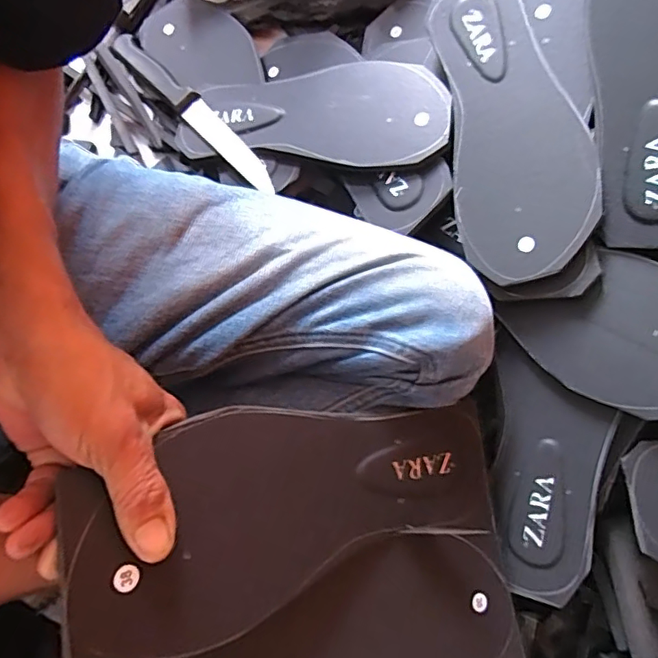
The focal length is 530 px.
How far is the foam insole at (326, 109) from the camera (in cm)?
46.1
